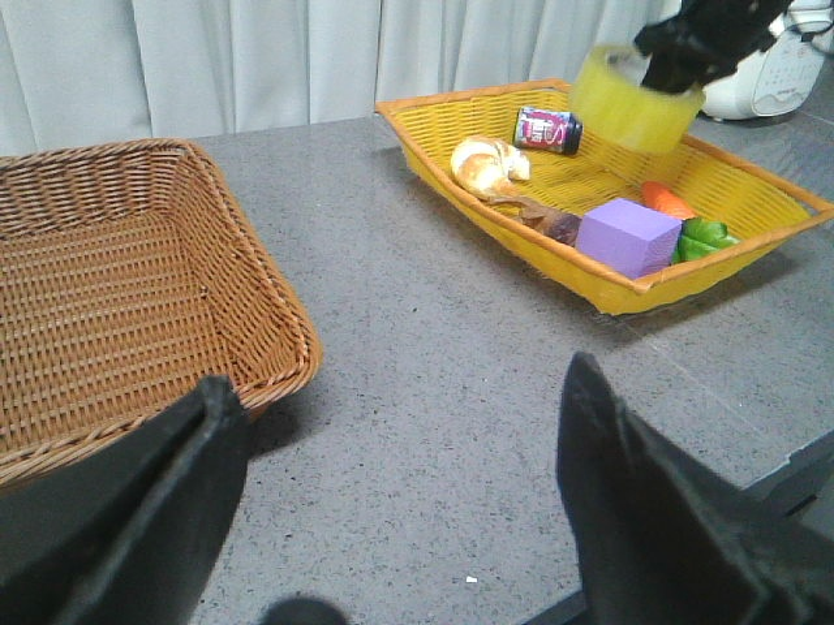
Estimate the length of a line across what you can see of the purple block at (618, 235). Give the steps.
Real span ≈ 8.0 cm
Endpoints: (581, 221), (671, 255)
Span in the image = √((671 − 581)² + (255 − 221)²) = 96 px
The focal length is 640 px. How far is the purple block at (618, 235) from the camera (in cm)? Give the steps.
Distance from the camera = focal length × real span ÷ span in the image = 640 × 8.0 ÷ 96 = 53.3 cm
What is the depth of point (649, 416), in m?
0.451
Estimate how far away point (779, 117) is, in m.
0.984
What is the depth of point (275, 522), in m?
0.361
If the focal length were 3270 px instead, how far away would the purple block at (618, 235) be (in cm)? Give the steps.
Distance from the camera = focal length × real span ÷ span in the image = 3270 × 8.0 ÷ 96 = 272.5 cm
